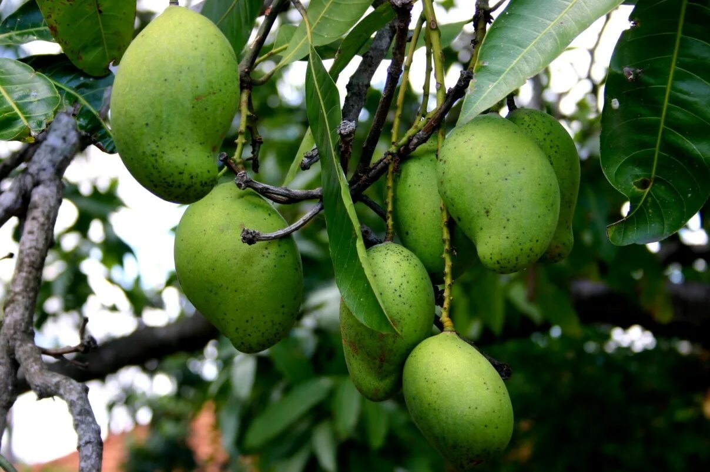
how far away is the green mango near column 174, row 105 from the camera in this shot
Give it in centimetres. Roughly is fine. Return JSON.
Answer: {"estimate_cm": 57}
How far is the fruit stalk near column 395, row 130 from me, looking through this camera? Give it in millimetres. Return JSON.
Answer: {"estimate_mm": 646}
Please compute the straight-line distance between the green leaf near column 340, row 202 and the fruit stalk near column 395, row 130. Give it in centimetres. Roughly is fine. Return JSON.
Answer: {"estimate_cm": 8}
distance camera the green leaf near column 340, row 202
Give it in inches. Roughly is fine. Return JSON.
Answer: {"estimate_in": 23}
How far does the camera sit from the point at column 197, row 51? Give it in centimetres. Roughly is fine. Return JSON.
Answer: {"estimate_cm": 58}
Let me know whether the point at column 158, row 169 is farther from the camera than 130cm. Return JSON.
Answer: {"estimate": false}
